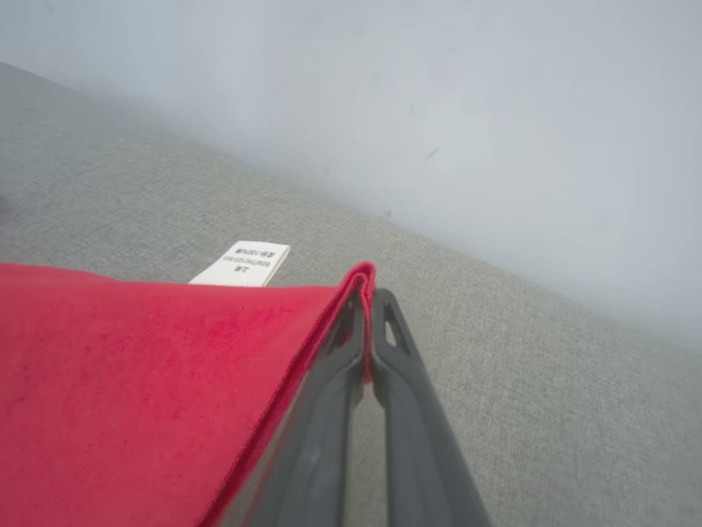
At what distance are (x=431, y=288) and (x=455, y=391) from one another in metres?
0.058

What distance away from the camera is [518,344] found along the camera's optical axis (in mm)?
169

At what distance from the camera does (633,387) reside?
0.162 m

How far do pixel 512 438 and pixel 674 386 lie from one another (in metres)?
0.111

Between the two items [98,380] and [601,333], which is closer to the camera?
[98,380]

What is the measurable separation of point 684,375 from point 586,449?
0.315ft

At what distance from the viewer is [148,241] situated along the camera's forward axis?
0.571 ft

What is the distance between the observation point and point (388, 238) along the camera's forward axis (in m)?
0.209

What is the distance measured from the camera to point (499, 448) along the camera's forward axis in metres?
0.129

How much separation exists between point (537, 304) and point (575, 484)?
9.5cm

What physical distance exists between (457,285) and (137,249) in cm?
15.6

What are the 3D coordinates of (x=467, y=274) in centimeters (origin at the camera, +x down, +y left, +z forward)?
(0.6, -6.6, 19.9)

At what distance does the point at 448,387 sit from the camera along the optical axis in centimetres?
14.5

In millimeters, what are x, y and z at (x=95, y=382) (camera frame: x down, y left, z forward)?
(46, 98, 142)

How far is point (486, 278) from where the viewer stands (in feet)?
0.657

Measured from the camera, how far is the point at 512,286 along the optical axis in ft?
0.658

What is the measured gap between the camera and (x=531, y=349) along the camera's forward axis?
0.167 m

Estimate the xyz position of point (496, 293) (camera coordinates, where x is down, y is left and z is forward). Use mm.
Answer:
(16, -81, 192)

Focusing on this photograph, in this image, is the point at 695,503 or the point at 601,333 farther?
the point at 601,333

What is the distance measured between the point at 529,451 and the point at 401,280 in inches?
3.76
